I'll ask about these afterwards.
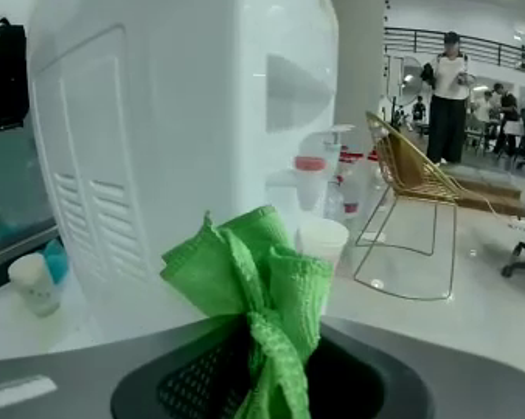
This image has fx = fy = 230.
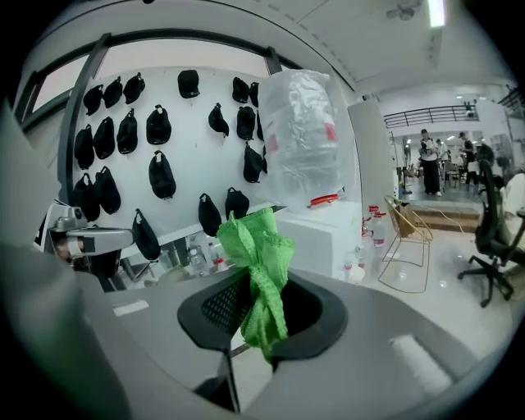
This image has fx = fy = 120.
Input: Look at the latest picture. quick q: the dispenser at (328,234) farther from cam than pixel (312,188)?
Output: nope
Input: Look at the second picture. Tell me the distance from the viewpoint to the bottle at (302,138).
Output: The camera is separated from the bottle at (302,138) by 30.7 cm.
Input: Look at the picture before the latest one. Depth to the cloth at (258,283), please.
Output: From where the picture was taken, the cloth at (258,283) is about 9.8 cm away.
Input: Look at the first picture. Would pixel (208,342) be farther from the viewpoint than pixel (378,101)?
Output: nope
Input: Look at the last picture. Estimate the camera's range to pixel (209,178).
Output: The estimated depth of pixel (209,178) from the camera is 73.5 cm.
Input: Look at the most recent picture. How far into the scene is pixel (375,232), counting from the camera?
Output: The distance from the camera to pixel (375,232) comes out to 98.5 cm.
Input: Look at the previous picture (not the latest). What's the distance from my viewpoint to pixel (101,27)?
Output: Along the camera's viewing axis, pixel (101,27) is 10.2 cm out.
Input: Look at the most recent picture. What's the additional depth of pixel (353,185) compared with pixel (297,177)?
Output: The depth gap between pixel (297,177) and the farther pixel (353,185) is 111.2 cm.
